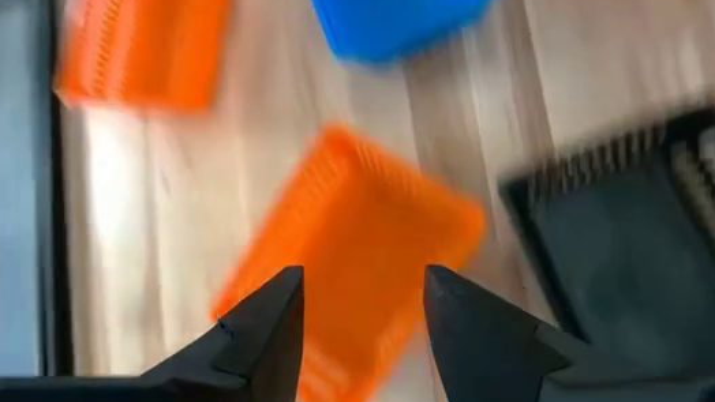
The distance between the lens and the slanted orange basket at (347, 269) is 320mm.
Going straight from the slanted orange basket at (347, 269) to the spot at (295, 141) covers 108mm.
Measured point to point, the spot at (332, 63) and the spot at (122, 214) are 226mm apart.
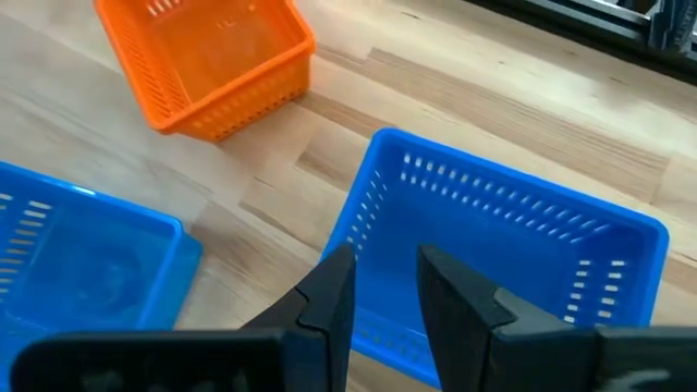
The distance between the lens and the spot at (121, 101) is 285mm.
Going straight from the spot at (474, 185) to the blue basket at (512, 261) covers 62mm.
Measured point to point, the spot at (121, 101) and the spot at (581, 284) are 362mm apart.
